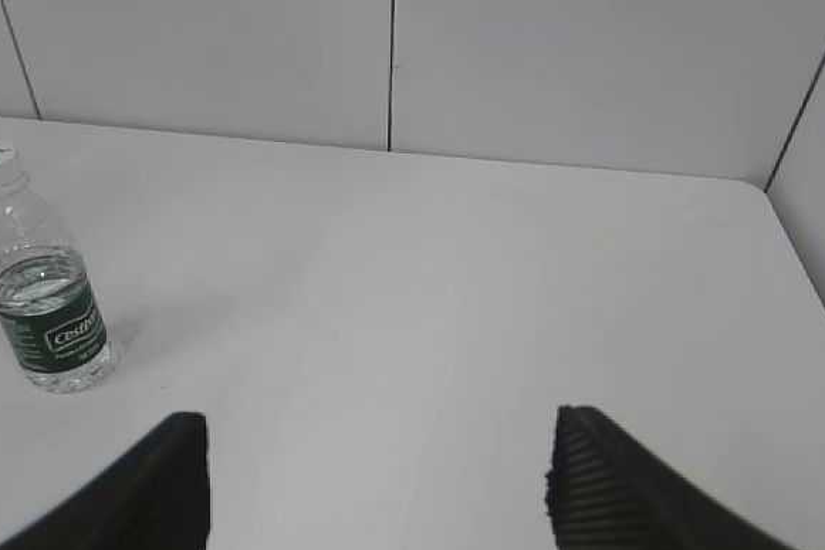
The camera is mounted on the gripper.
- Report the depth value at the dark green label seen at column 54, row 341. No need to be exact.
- About 45 cm.
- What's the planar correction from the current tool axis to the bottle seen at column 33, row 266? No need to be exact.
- Shift 21 cm to the left and 8 cm down.
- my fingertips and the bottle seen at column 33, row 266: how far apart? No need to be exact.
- About 37 cm from the bottle seen at column 33, row 266.
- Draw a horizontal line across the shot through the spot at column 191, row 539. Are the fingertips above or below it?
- In the shot, the fingertips are above the spot at column 191, row 539.
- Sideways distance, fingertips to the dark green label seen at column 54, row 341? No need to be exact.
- Roughly 21 cm to the left.
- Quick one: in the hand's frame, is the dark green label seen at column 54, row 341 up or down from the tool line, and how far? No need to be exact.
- It's 13 cm down in the gripper's frame.
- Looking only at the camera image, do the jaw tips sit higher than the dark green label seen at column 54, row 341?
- No.
